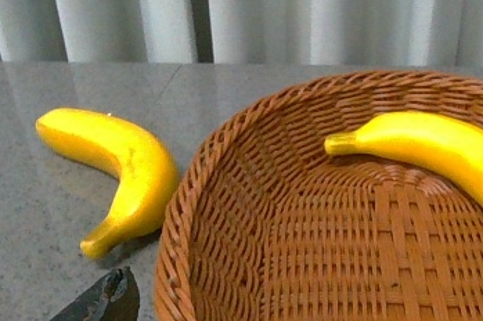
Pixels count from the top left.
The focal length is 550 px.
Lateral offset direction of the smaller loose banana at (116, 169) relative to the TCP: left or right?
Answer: left
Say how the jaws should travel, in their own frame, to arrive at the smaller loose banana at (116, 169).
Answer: 137 millimetres left, 133 millimetres down, 254 millimetres forward
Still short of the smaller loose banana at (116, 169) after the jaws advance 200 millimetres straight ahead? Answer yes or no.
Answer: yes
